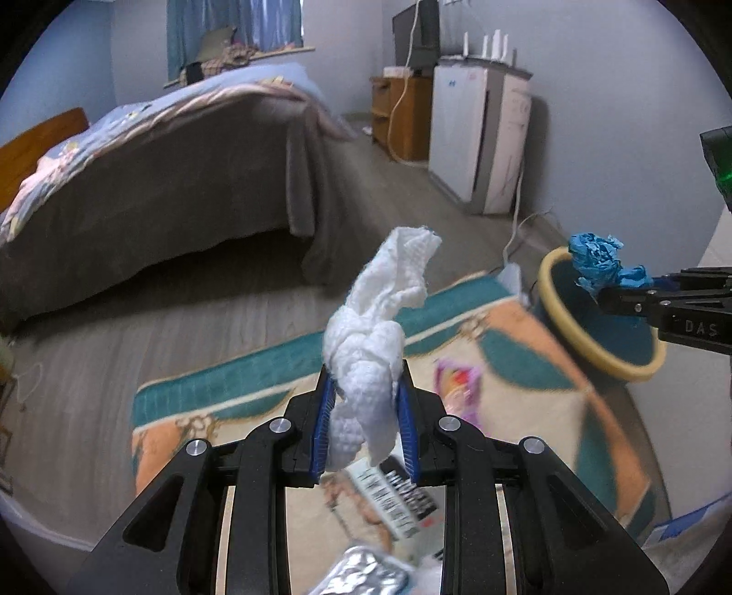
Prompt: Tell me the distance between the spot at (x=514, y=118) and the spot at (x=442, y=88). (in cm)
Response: approx 33cm

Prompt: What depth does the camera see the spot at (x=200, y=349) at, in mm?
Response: It's about 575mm away.

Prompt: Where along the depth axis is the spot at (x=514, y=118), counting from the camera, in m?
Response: About 0.72m from the camera.

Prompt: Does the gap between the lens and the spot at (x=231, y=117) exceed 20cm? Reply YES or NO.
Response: YES

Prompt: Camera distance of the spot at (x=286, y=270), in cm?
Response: 76cm, roughly.

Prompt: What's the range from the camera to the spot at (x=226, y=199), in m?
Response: The spot at (x=226, y=199) sits about 0.56m away.

